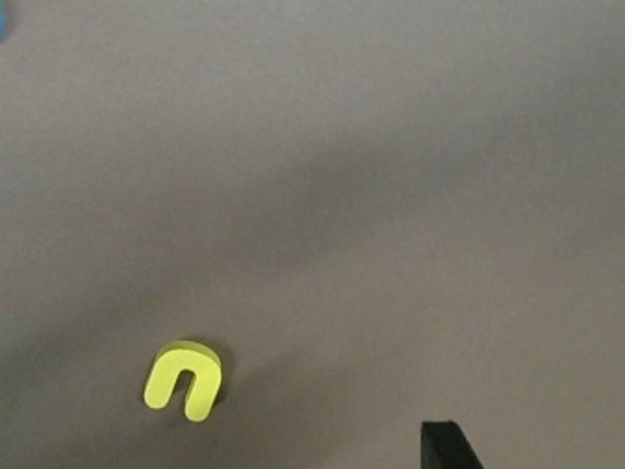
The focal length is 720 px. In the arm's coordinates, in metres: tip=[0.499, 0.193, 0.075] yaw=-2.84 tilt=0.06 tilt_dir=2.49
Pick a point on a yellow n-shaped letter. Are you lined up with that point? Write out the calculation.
Yellow n-shaped letter: at (182, 356)
Going straight down, the gripper lands at: (215, 309)
Gap right in the image ≈ -0.010 m
Gap up in the image ≈ -0.013 m
Image right, in the arm's axes = (cos(yaw), sin(yaw)) = (cos(-2.84), sin(-2.84)) = (-0.955, -0.297)
Image up, in the arm's axes = (-sin(yaw), cos(yaw)) = (0.297, -0.955)
Move = gap right * image right + gap up * image up = -0.010 * (-0.955, -0.297) + (-0.013) * (0.297, -0.955) = (0.006, 0.015) m
New position = tip + move = (0.499, 0.193) + (0.006, 0.015) = (0.505, 0.208) m
Length of the move = sqrt(0.006^2 + 0.015^2) = 0.016 m
Lined up (within 0.02 m)? 0.016 < 0.02, so yes
